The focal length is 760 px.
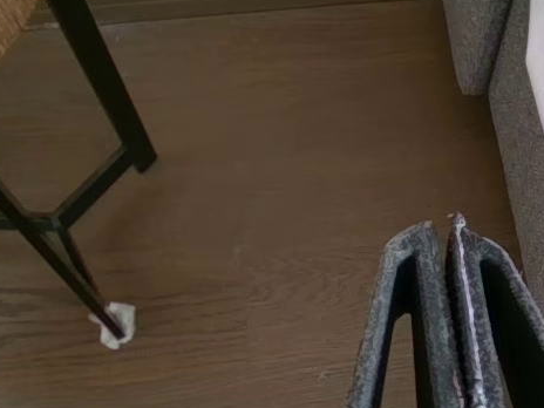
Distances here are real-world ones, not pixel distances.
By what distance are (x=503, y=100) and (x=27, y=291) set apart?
0.569 metres

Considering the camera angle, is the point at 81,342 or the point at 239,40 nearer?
the point at 81,342

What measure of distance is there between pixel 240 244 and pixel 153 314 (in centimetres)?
12.7

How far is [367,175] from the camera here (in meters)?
0.909

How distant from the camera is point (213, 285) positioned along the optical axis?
0.872 m

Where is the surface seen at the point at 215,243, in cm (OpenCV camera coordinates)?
(-6.3, 4.8, 90.1)

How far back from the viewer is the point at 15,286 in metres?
0.906

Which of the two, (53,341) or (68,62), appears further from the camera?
(68,62)

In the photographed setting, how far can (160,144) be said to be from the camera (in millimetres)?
978

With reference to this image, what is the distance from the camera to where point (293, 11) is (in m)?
1.048

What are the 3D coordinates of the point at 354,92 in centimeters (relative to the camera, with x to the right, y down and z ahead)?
(10.8, -14.0, 97.2)

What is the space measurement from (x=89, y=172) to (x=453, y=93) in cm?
46.0

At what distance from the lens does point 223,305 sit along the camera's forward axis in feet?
2.818

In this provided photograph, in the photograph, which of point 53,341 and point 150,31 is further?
point 150,31

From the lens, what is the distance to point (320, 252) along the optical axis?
2.859 feet

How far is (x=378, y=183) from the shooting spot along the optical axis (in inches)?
35.52

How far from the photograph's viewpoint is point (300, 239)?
88.3 centimetres

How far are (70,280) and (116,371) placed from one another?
165mm

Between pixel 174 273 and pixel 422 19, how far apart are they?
46.8 cm

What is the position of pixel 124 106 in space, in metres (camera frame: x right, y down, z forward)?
(-0.155, -0.103, 0.865)

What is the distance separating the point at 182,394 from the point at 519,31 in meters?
0.502
